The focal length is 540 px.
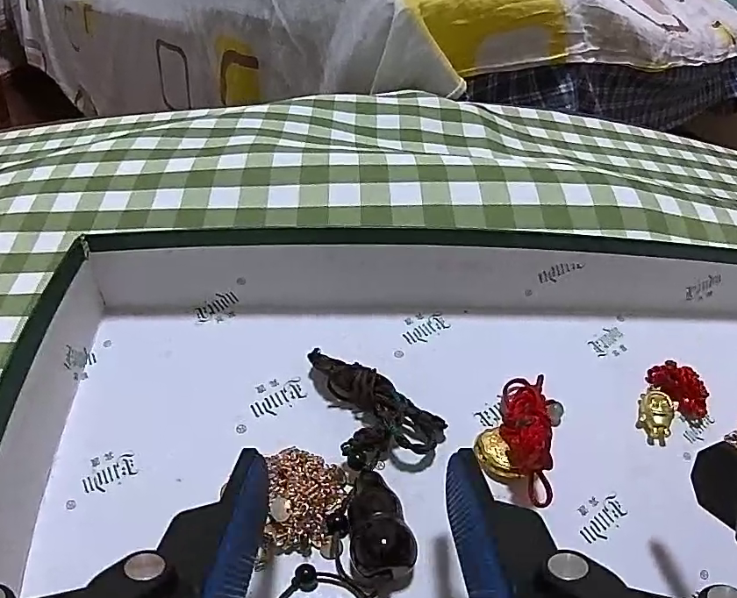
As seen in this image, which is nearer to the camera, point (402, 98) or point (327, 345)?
point (327, 345)

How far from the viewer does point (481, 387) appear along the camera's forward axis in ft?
0.581

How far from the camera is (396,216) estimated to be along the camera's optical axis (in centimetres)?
24.7

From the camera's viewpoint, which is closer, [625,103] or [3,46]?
[625,103]

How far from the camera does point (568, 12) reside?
477 mm

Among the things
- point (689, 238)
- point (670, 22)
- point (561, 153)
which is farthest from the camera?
point (670, 22)

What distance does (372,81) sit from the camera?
0.409m

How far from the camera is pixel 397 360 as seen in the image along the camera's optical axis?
0.603 feet

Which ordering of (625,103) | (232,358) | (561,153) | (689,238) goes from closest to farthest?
(232,358), (689,238), (561,153), (625,103)

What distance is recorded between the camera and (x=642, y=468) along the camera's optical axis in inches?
6.09

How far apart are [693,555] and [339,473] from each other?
0.372 ft

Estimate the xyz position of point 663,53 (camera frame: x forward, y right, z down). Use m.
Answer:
(0.682, 0.453, -0.385)

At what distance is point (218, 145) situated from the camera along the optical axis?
0.286 meters

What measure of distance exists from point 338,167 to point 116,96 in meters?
0.827

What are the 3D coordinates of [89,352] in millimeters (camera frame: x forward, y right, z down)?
(179, -102, 19)

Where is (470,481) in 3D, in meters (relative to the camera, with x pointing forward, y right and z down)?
(0.105, 0.021, 0.037)

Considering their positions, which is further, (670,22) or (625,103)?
(670,22)

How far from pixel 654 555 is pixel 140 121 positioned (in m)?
0.413

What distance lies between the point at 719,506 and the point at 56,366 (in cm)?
19.8

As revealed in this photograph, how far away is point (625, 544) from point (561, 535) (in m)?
0.021

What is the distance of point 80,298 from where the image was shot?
0.569ft

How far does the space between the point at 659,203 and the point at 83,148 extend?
32.9cm

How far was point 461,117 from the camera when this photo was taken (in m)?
0.353
